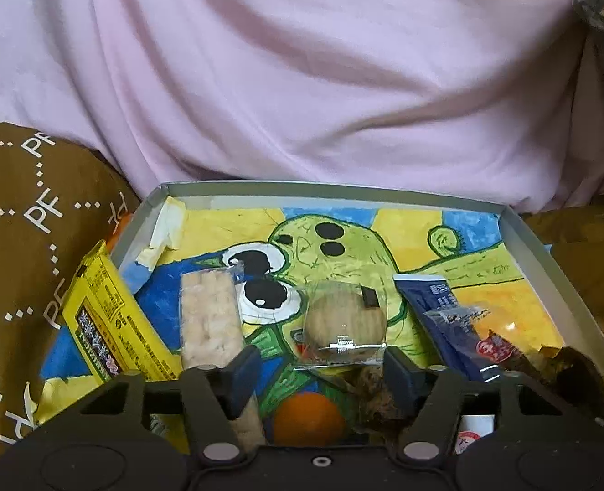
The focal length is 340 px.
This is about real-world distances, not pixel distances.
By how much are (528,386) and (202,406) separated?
89mm

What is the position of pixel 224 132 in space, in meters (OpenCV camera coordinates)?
(-0.070, -0.102, 0.291)

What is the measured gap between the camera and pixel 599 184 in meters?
0.307

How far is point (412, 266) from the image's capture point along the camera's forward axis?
0.275m

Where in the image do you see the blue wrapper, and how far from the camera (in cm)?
(448, 322), 20.2 cm

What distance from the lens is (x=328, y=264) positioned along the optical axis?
0.272 metres

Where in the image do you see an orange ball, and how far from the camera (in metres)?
(309, 418), 0.140 metres

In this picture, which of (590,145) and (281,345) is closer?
(281,345)

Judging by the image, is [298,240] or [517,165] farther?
[517,165]

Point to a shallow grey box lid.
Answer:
(542, 249)

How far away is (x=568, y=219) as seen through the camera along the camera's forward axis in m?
0.278

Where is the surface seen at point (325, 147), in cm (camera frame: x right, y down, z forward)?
(2.1, -9.2, 31.2)

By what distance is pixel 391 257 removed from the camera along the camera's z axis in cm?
28.1

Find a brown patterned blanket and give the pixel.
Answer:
(4, 231)

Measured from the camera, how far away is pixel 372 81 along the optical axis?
11.46 inches

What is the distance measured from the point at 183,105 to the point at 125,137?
6.2 cm

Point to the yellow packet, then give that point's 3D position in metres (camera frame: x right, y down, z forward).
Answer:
[113,322], at (-0.093, 0.036, 0.147)

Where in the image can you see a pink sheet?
(296, 71)

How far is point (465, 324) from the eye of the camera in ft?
0.647

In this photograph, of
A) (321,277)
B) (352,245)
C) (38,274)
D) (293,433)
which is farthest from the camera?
(352,245)

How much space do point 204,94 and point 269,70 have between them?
64mm

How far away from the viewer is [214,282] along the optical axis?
21.3 cm

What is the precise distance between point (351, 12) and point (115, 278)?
0.307 meters
